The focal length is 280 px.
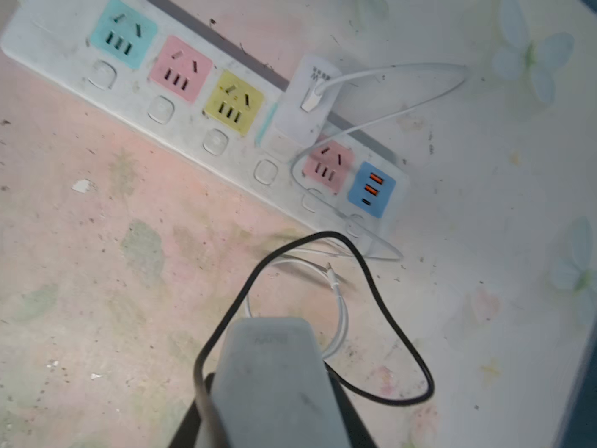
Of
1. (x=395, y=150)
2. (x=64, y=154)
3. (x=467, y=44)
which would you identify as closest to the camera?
(x=64, y=154)

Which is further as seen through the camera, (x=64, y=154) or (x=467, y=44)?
(x=467, y=44)

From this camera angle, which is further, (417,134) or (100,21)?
(417,134)

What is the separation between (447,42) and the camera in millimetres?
309

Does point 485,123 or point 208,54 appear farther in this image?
point 485,123

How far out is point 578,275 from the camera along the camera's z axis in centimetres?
37.8

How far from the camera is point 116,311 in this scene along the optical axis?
20.9cm

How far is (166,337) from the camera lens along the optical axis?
22.2cm

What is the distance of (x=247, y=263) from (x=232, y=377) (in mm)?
175

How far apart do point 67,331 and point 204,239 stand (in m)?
0.12

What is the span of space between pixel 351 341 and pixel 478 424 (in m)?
0.18

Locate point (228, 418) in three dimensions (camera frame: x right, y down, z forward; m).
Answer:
(-0.016, 0.040, 0.061)

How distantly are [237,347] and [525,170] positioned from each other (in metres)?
0.39

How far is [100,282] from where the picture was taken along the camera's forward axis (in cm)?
20.5

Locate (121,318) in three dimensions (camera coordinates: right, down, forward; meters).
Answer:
(-0.141, 0.070, 0.210)

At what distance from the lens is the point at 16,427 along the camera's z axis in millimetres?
188

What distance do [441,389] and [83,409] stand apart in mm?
330

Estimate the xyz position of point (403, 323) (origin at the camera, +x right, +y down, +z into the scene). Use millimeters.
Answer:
(101, 91, 297)

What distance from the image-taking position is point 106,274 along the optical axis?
0.677ft

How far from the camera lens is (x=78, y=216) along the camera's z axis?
199mm

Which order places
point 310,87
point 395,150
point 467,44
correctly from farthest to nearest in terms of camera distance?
point 467,44
point 395,150
point 310,87

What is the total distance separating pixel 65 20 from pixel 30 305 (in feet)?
0.62

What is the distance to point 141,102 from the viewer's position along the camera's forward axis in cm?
18.7
